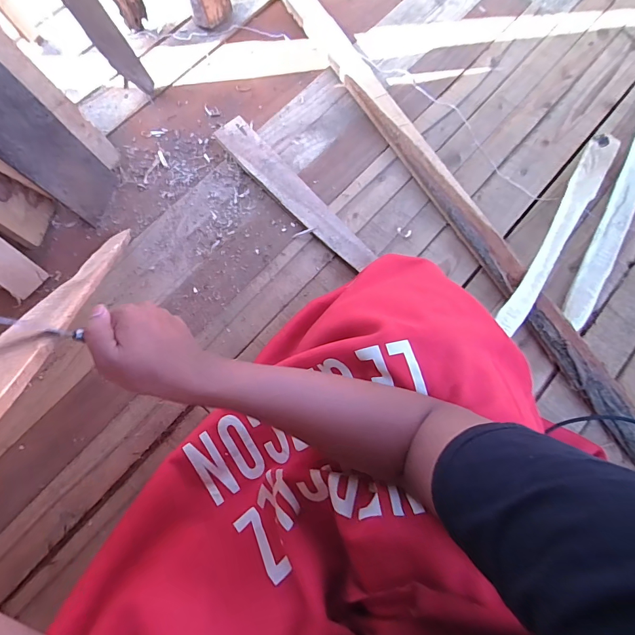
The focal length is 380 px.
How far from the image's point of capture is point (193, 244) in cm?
62.3

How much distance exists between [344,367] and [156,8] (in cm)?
84.3

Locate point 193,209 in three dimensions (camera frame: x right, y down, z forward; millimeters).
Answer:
(-222, -191, 639)

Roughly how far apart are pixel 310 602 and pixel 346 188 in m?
0.58

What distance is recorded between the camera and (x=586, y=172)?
693 mm

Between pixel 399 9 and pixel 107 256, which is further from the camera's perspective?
pixel 399 9

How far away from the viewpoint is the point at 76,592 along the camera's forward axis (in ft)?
1.13

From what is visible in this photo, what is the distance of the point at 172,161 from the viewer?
25.94 inches

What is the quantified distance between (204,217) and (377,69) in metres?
0.45

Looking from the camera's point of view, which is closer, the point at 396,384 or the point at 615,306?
the point at 396,384

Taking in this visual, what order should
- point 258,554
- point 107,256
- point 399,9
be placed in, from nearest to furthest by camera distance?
point 258,554 < point 107,256 < point 399,9

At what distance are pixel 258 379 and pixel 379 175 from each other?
0.48m

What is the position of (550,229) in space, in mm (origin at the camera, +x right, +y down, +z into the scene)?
(381, -149, 664)

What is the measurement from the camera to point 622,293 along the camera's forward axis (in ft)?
2.23

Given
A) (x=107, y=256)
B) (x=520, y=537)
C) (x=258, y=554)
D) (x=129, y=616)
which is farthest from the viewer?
(x=107, y=256)

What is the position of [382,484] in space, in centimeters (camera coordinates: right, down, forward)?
(6.4, 17.4, 40.5)

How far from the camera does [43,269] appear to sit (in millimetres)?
582

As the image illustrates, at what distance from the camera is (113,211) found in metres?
0.62

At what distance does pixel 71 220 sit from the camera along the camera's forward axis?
2.021ft

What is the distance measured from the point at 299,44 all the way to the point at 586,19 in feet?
1.93

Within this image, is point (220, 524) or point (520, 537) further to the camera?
point (220, 524)

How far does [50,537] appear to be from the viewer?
19.20 inches

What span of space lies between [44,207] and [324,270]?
18.79 inches
